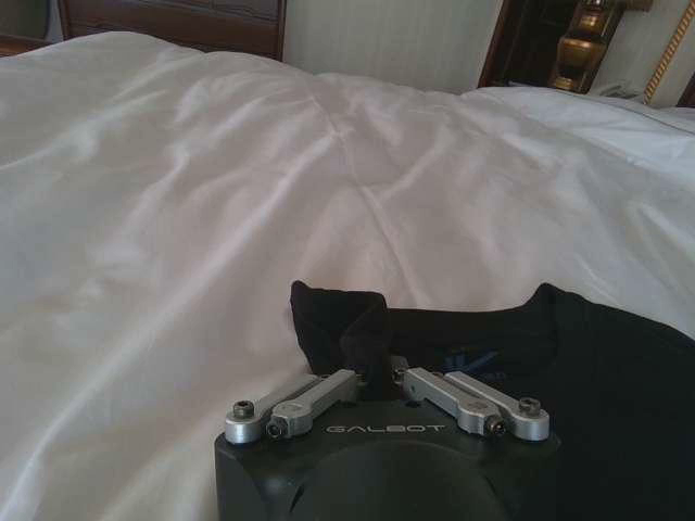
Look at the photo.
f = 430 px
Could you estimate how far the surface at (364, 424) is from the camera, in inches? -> 5.9
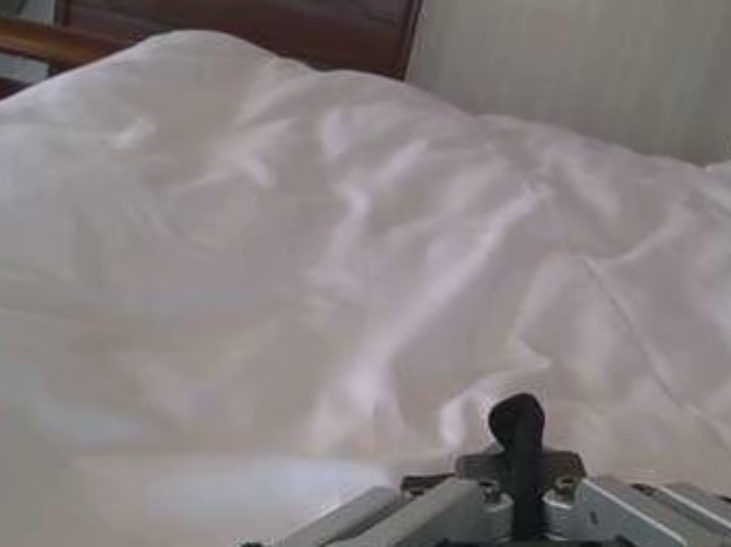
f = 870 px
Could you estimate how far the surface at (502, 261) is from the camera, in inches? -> 24.5
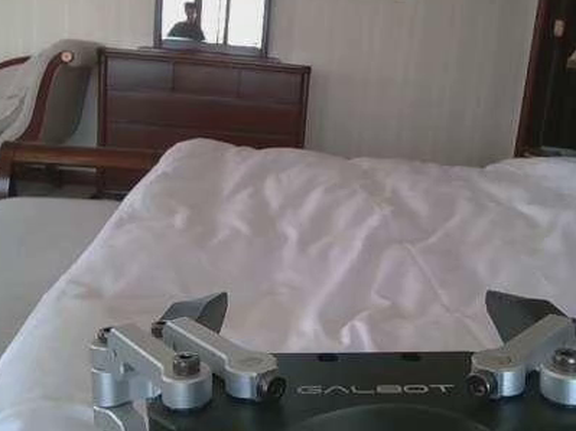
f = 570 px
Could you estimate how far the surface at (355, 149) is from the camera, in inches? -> 150.6
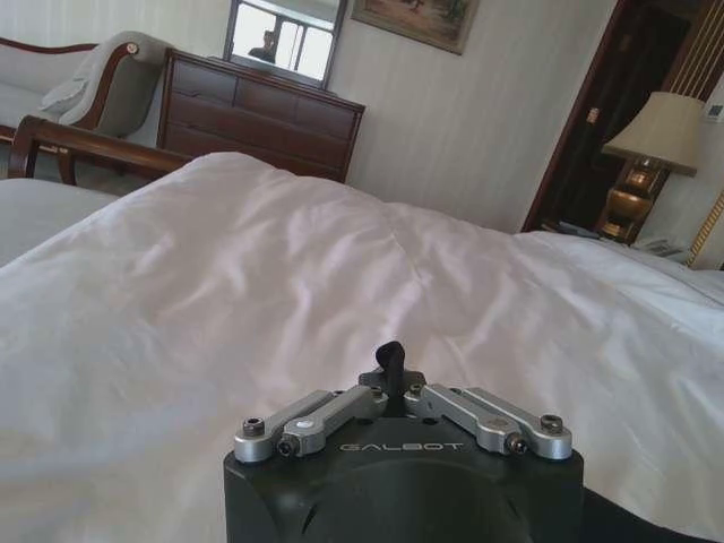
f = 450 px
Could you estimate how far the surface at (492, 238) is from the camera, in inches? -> 52.7
